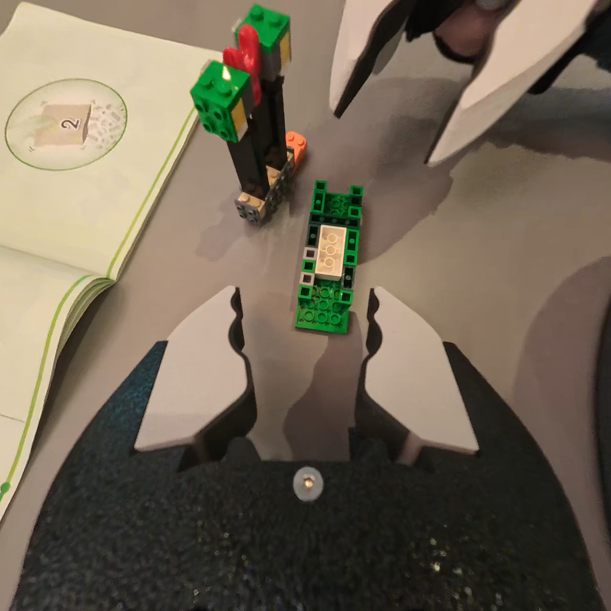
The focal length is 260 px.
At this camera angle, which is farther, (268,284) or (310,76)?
(310,76)

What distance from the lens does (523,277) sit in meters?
0.175

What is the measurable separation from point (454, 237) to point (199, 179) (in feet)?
0.611

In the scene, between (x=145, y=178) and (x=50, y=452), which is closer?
(x=50, y=452)

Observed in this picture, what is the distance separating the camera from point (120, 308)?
0.161 meters

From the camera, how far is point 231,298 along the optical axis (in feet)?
0.369

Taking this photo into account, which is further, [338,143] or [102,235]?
[338,143]

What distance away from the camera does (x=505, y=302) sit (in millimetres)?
170

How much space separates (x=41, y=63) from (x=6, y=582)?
1.117ft

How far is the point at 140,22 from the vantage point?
21.6 centimetres

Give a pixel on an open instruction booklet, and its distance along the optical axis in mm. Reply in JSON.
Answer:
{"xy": [82, 198], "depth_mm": 176}

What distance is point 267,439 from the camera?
14.7 cm

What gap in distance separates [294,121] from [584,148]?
0.748 ft

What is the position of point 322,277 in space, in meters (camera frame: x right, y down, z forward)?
(0.011, -0.017, 0.159)

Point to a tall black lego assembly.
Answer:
[261, 132]

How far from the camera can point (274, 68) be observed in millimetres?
109

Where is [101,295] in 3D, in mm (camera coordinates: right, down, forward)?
(-129, -7, 162)

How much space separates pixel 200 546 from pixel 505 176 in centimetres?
26.4

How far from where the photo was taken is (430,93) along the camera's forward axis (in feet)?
0.687
